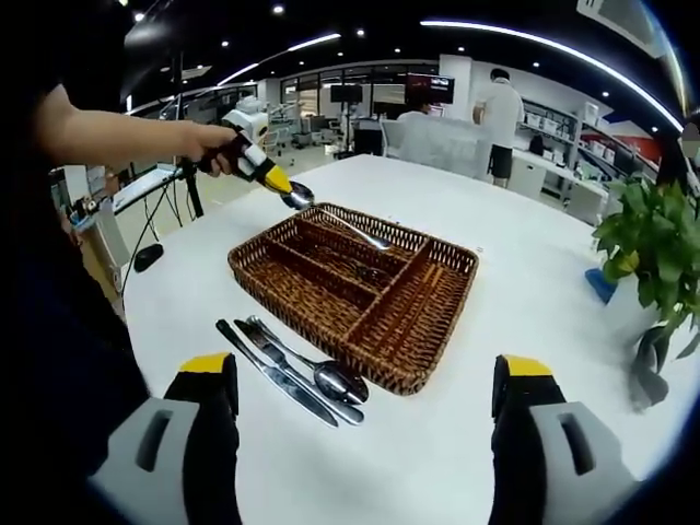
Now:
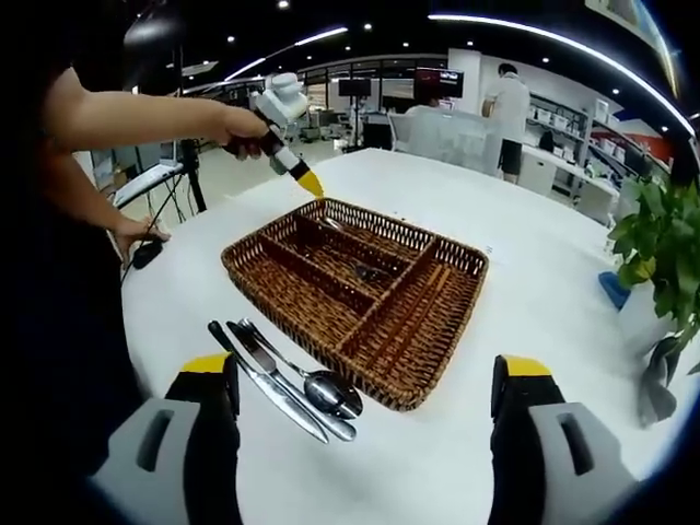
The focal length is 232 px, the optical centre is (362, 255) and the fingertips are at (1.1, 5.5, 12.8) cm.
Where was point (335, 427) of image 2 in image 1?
[343, 413]
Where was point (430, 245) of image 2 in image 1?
[424, 246]
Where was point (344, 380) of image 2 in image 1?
[350, 369]
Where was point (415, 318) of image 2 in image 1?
[412, 312]
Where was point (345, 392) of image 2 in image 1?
[351, 380]
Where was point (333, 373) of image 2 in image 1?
[339, 363]
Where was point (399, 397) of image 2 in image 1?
[403, 379]
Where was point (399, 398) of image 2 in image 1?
[403, 380]
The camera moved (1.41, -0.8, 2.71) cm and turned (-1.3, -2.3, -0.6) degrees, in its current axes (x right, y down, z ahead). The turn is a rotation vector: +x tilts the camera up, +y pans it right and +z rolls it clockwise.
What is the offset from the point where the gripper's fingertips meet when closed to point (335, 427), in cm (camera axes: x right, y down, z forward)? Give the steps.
Match in image 1: (343, 413)
Lens distortion: too large to triangulate
Estimated depth ≈ 18.8 cm
Right of the camera ≈ -2.8 cm
Down from the camera ≈ 17.7 cm
Offset = (right, down, depth) − fingertips = (-2.8, 17.7, 18.8) − (1.1, 5.5, 12.8) = (-3.9, 12.2, 6.0) cm
Between the fingers? no
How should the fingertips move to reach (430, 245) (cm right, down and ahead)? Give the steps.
Match in image 1: (424, 246)
Lens distortion: small
Corrected for the turn = (424, 246) rotated by (1.3, 2.3, 0.6) degrees = (434, 241)
Disparity in x = 434 − 430 = 4 px, too small to triangulate
Estimated depth ≈ 34.6 cm
Right of the camera ≈ 10.4 cm
Down from the camera ≈ -1.5 cm
Offset = (right, down, depth) − fingertips = (10.4, -1.5, 34.6) − (1.1, 5.5, 12.8) = (9.3, -7.0, 21.8) cm
Between the fingers? no
